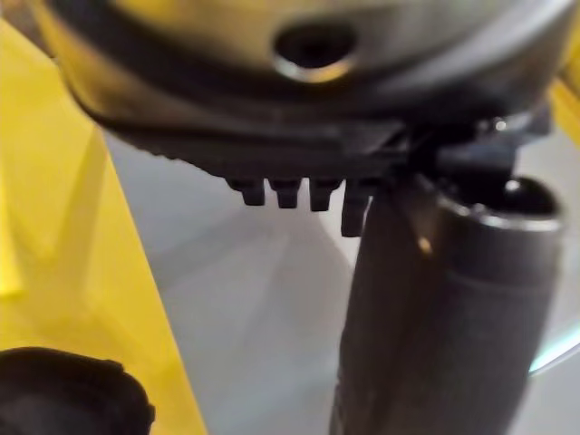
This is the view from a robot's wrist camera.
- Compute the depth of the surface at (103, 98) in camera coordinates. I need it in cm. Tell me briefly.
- It's about 4.4 centimetres away.
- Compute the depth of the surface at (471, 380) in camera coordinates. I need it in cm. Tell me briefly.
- It's about 5.3 centimetres away.
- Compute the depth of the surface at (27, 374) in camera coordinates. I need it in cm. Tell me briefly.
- It's about 14.0 centimetres away.
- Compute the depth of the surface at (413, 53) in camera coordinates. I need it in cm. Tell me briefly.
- It's about 4.3 centimetres away.
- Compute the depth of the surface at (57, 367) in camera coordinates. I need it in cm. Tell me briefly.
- It's about 15.5 centimetres away.
